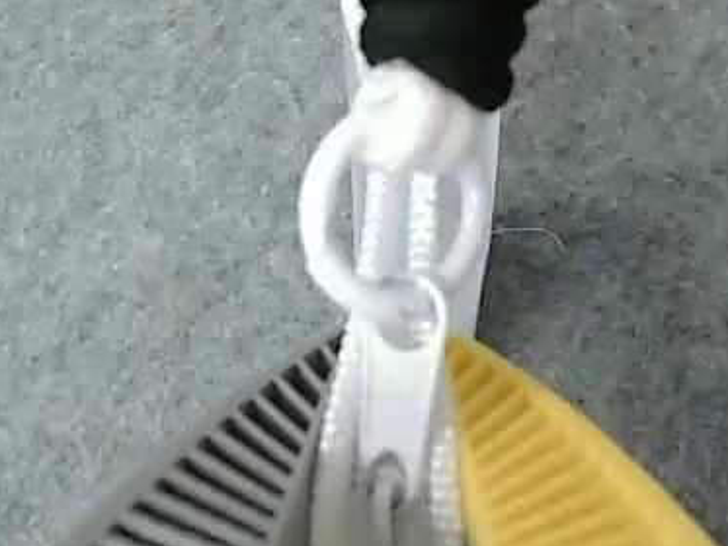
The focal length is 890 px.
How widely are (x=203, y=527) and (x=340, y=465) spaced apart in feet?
0.066

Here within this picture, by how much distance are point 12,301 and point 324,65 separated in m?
0.154

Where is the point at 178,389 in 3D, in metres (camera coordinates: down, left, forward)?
(0.042, 0.068, 0.337)

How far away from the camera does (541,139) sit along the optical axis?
1.049 ft

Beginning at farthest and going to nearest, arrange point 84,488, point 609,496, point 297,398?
point 84,488
point 297,398
point 609,496

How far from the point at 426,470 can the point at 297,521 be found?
0.019 meters

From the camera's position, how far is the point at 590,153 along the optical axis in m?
0.314

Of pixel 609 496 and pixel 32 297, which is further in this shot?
pixel 32 297

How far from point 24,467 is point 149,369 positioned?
0.058m

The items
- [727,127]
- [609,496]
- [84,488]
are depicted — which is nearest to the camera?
[609,496]

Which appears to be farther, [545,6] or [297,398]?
[545,6]

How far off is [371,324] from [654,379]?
0.678 feet

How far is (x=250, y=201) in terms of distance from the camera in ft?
1.133

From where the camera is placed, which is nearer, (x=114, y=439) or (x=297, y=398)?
(x=297, y=398)

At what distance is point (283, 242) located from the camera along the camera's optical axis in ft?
1.109

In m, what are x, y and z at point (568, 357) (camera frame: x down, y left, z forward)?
(0.029, -0.070, 0.302)

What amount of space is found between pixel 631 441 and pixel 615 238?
2.69 inches

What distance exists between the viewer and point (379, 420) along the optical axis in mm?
111

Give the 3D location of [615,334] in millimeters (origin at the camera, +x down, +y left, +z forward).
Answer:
(21, -85, 299)

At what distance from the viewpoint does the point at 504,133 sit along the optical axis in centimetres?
32.4

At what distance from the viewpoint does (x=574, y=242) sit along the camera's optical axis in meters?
0.309

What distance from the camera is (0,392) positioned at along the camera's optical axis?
14.03 inches

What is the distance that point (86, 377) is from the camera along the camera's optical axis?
1.141 ft
